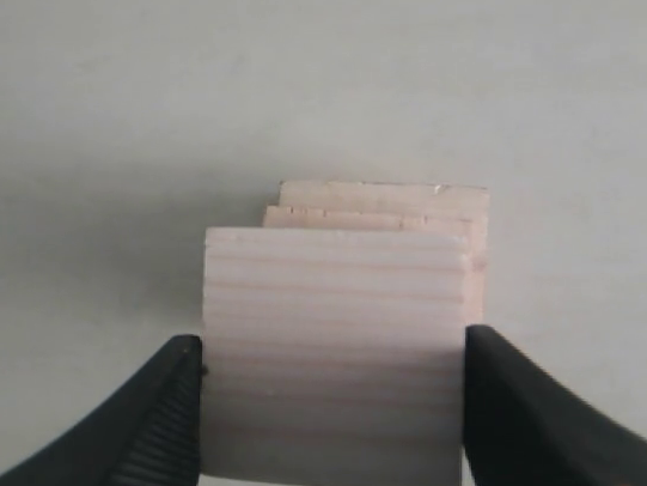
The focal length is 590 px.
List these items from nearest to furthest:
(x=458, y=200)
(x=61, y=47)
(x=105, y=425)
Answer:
(x=105, y=425) < (x=458, y=200) < (x=61, y=47)

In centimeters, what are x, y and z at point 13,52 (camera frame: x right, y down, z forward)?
(-16.9, -10.4, 31.9)

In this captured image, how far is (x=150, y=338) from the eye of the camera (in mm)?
318

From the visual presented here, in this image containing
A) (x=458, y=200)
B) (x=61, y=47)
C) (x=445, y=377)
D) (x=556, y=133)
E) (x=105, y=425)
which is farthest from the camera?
(x=61, y=47)

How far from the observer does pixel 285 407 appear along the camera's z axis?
4.51 inches

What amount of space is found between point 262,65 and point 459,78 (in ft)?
0.332

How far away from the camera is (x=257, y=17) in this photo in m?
0.302

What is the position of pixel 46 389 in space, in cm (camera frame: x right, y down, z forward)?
(-15.0, 7.9, 32.7)

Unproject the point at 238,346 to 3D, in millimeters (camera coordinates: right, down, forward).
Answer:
(-17, 20, 116)

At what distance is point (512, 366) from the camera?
0.099 meters

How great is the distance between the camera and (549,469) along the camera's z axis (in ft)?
0.263

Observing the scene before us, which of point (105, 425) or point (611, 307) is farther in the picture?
point (611, 307)

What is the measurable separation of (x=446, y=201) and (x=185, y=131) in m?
0.156

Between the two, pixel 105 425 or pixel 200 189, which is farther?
pixel 200 189

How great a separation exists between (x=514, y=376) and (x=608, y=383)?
227mm

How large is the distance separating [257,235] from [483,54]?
0.217 m

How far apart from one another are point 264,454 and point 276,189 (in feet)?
0.668

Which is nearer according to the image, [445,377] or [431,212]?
[445,377]

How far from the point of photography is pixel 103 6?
31.1cm

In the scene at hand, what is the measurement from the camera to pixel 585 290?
0.290 m

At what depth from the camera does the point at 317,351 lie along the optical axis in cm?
11.5

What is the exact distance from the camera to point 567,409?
8.6 centimetres

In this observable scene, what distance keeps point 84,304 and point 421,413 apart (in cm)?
25.6
